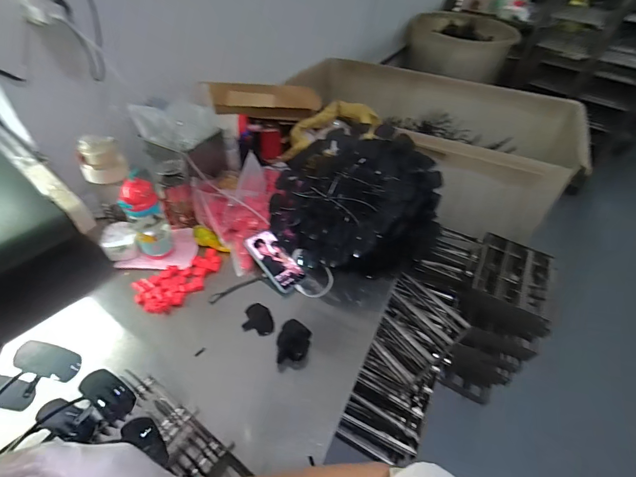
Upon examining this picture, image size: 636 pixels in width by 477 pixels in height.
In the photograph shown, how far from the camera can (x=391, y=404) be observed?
1006 millimetres

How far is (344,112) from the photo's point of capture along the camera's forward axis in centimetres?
111.0

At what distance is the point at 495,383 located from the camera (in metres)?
1.356

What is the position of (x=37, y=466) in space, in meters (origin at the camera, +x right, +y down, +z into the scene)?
(-0.200, 0.163, 0.242)

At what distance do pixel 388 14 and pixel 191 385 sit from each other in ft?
7.912

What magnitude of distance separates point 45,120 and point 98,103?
0.133 metres

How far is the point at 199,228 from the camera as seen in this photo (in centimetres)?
84.2

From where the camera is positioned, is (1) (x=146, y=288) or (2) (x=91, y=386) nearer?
(2) (x=91, y=386)

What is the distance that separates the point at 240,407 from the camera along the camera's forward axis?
142.0 centimetres

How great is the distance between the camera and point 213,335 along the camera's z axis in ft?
4.845

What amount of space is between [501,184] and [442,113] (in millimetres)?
600

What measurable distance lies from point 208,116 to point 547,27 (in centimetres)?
236.0

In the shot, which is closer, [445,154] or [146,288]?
[146,288]

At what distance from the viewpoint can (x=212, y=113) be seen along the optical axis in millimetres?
890

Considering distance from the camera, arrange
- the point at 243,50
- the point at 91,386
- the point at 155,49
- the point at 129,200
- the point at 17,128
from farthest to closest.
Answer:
the point at 243,50 → the point at 155,49 → the point at 17,128 → the point at 129,200 → the point at 91,386

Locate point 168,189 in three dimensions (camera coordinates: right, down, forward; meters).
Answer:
(-0.357, -0.116, 0.809)

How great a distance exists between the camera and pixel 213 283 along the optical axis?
4.752 feet

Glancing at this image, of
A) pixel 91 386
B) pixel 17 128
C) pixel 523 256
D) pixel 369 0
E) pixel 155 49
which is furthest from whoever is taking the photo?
pixel 369 0

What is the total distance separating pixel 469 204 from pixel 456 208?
5.1cm

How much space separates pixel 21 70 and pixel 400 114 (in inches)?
60.26

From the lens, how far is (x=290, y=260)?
80.5cm

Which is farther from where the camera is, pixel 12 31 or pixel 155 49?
pixel 155 49

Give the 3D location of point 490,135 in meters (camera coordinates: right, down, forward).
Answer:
(0.787, -0.470, 1.548)
